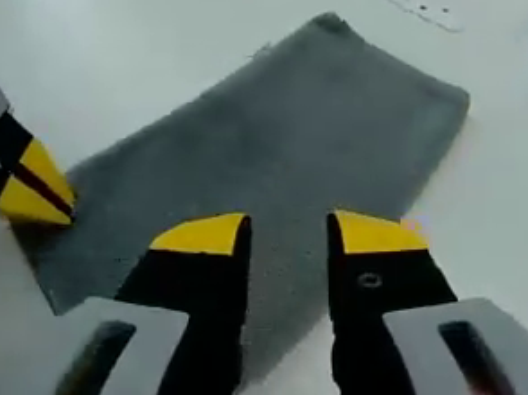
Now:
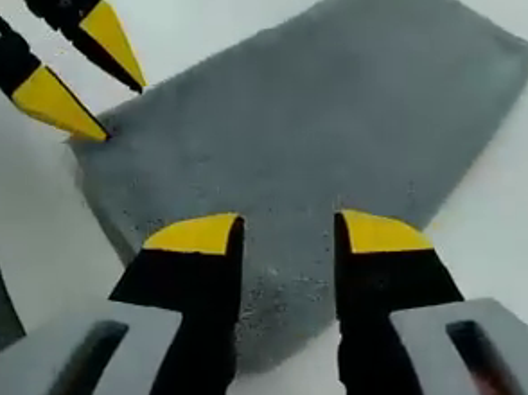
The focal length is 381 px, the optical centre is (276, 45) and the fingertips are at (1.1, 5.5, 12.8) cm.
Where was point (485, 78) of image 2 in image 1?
[416, 127]
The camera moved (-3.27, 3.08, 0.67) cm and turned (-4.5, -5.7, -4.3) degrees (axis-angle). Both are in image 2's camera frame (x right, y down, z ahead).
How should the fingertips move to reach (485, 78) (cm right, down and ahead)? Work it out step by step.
Same point in image 1: (416, 127)
Lens distortion: too large to triangulate
Depth by eye ≈ 28.6 cm
Right of the camera ≈ 17.6 cm
Down from the camera ≈ 2.8 cm
Offset = (right, down, depth) − fingertips = (17.6, 2.8, 28.6) − (1.1, 5.5, 12.8) = (16.5, -2.7, 15.8) cm
Between the fingers? no
